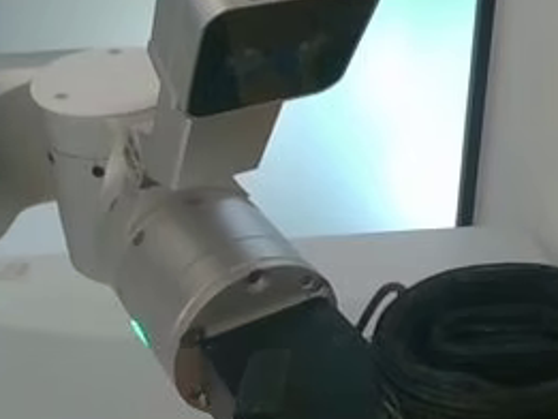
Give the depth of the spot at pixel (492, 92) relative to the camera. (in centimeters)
Around 88.6 centimetres.
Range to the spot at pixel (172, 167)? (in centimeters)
Around 25.2 centimetres.
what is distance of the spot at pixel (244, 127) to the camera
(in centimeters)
Around 23.0 centimetres.
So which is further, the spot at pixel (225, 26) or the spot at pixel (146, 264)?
The spot at pixel (146, 264).
